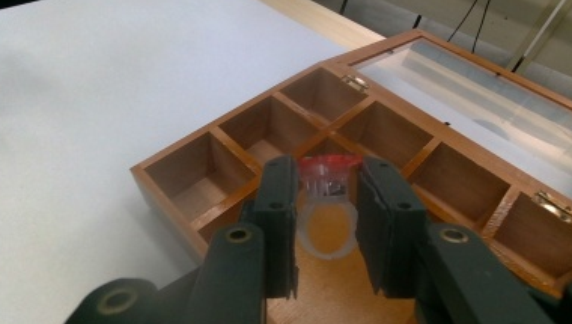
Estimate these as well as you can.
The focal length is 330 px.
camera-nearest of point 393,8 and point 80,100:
Point 80,100.
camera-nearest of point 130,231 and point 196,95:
Point 130,231.
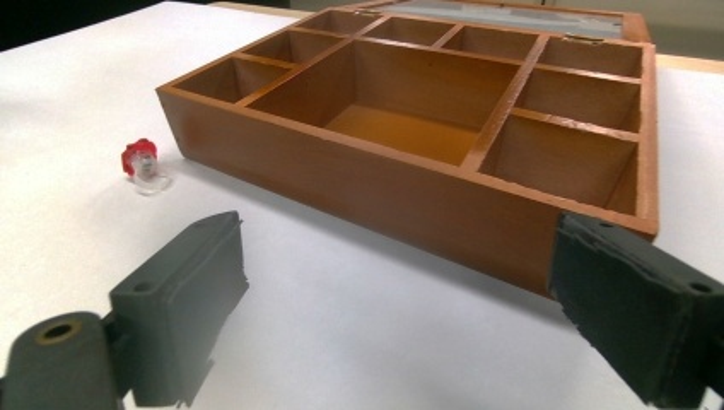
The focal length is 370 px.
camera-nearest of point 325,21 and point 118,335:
Point 118,335.
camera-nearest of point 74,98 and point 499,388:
Point 499,388.
